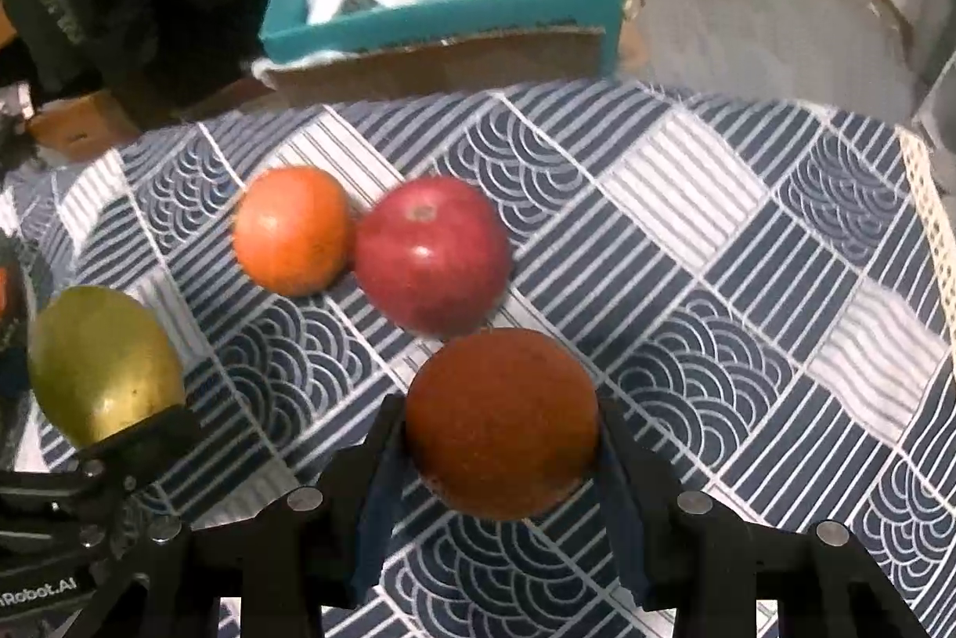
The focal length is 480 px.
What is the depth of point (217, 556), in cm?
6.4
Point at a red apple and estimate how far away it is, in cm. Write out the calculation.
Position in the image: (433, 247)
Endpoints: (379, 201), (491, 312)
Size in the image = √((491 − 379)² + (312 − 201)²) = 158 px
Physical size ≈ 6.7 cm
Distance = focal length × physical size ÷ size in the image = 480 × 6.7 ÷ 158 = 20.4 cm
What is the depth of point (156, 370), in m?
0.130
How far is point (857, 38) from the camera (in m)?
0.878
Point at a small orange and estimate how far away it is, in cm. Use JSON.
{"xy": [294, 226], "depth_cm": 20.5}
